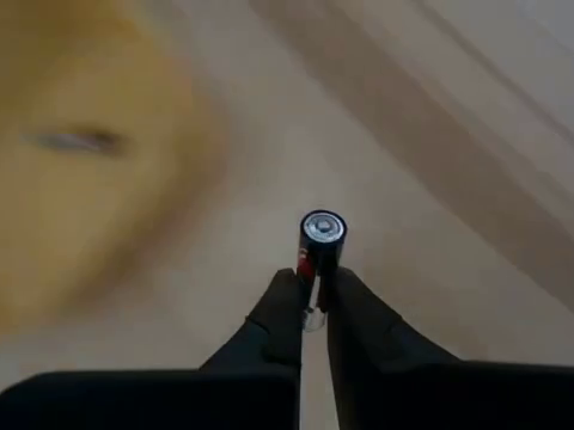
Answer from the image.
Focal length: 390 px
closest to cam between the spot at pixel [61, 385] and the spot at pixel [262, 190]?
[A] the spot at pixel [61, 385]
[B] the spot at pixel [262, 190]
[A] the spot at pixel [61, 385]

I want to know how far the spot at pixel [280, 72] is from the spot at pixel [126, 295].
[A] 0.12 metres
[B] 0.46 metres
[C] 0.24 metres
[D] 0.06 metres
[A] 0.12 metres

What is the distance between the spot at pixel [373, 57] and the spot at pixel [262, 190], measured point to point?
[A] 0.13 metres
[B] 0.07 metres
[B] 0.07 metres

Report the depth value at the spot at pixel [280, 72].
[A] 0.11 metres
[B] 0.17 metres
[B] 0.17 metres

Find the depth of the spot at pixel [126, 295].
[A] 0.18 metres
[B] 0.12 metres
[A] 0.18 metres

